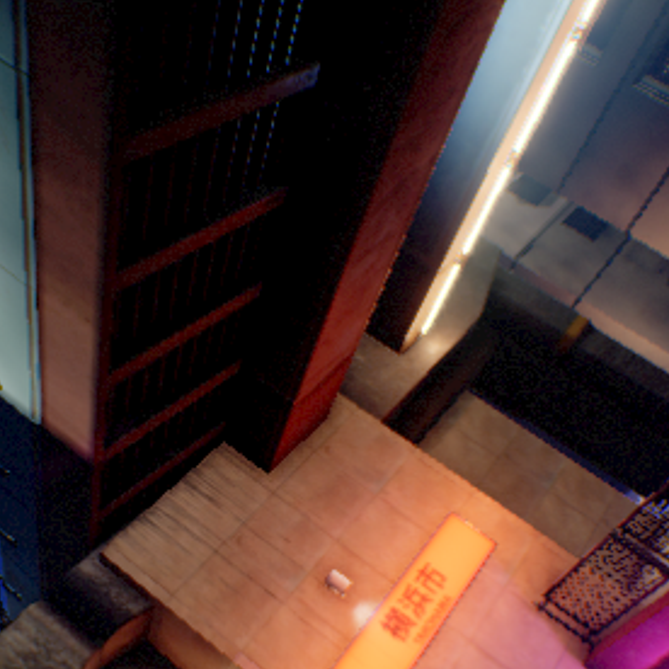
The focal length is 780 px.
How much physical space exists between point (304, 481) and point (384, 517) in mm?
1726

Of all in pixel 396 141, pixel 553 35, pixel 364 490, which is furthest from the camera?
pixel 364 490

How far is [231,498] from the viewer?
47.2 ft

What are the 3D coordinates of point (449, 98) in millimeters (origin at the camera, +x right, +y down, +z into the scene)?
(1440, -2989, 11399)

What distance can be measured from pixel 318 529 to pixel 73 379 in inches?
235

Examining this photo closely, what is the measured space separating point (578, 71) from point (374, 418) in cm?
1848

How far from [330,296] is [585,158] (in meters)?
22.4

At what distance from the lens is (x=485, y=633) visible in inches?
543

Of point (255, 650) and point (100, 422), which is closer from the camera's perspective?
point (100, 422)

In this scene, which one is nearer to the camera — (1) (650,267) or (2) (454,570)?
(2) (454,570)

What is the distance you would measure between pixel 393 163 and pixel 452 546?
24.9 feet

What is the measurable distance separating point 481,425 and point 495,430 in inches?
16.7

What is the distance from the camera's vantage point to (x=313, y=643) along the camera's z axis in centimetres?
1267

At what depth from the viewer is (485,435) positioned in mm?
21749

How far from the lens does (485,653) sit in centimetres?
1351

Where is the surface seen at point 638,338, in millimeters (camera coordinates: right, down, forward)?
(11950, 517, 33223)

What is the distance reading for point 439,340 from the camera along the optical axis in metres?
19.9

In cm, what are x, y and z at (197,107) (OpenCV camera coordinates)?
(-157, -241, 914)

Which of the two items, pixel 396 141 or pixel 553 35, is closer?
pixel 396 141

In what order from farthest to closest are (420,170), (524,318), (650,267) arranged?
1. (650,267)
2. (524,318)
3. (420,170)

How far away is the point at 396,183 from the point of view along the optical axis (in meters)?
11.5

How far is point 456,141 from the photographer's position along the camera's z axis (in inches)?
632

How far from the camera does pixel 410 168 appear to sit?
11.7m
